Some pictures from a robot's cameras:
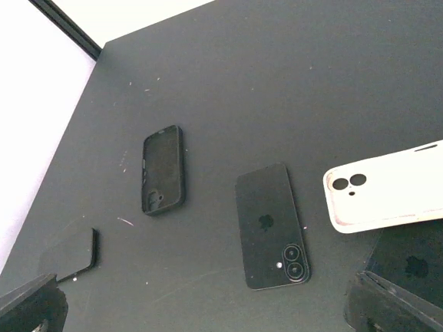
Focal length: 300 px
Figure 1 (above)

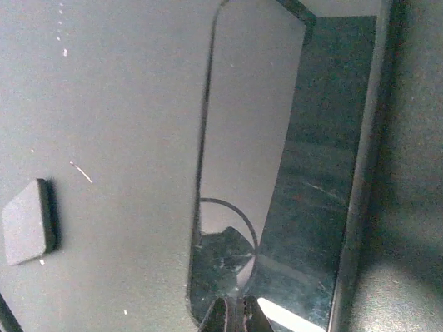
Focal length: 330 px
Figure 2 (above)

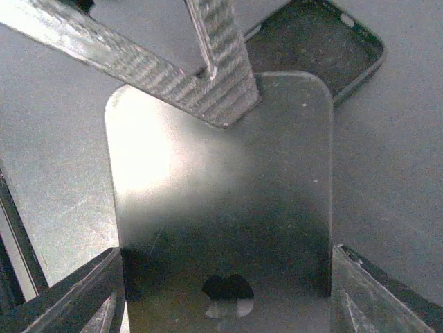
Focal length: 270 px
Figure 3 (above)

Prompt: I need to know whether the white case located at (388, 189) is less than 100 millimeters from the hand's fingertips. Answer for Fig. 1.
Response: no

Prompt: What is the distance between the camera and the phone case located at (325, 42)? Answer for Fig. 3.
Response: 180 millimeters from the camera.

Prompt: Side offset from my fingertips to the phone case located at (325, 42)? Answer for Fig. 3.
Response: That's 67 millimeters to the right.

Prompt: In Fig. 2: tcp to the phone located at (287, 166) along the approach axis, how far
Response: 42 millimeters in the pointing direction.

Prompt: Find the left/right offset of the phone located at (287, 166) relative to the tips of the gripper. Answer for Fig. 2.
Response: Roughly 19 millimeters to the right for the phone located at (287, 166).

